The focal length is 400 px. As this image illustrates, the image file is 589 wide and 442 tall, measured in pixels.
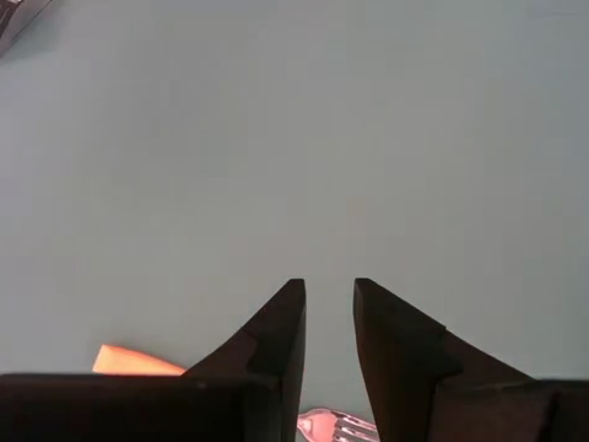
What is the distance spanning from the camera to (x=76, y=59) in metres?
0.33

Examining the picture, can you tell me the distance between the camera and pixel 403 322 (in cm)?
7.7

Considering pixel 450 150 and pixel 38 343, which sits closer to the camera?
pixel 38 343

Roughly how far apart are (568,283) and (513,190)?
78 mm

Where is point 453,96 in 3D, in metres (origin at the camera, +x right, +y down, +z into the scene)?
(0.133, -0.104, 0.332)

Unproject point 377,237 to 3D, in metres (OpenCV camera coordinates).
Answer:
(0.061, 0.012, 0.295)

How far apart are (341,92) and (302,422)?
0.818 ft

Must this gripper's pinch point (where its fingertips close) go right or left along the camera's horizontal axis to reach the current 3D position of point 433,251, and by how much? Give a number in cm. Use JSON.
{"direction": "right", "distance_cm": 9.4}

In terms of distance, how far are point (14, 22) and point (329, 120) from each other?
27.6 cm

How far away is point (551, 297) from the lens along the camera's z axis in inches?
11.37

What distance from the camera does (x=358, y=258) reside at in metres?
0.29

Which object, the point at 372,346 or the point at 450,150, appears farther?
the point at 450,150

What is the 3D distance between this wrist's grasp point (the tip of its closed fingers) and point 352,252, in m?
0.18

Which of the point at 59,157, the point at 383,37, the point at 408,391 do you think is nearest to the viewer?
the point at 408,391

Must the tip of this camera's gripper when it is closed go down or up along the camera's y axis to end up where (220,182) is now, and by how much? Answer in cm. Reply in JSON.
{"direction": "up", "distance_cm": 4.9}

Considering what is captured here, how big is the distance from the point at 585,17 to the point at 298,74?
10.58 inches

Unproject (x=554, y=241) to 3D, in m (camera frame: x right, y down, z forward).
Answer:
(0.197, 0.015, 0.301)

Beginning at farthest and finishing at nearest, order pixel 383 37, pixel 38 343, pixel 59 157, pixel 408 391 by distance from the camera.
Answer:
pixel 383 37 > pixel 59 157 > pixel 38 343 > pixel 408 391

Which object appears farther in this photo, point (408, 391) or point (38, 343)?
point (38, 343)

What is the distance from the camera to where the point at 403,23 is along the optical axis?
350mm

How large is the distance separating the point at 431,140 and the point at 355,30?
11.9 cm

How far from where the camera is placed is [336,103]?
0.33m

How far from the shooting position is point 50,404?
35 mm

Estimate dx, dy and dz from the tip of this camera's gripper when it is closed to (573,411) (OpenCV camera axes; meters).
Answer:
(0.016, -0.003, -0.074)

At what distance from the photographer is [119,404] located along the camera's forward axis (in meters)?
0.04

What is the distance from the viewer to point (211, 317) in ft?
0.90

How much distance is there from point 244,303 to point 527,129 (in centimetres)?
26.7
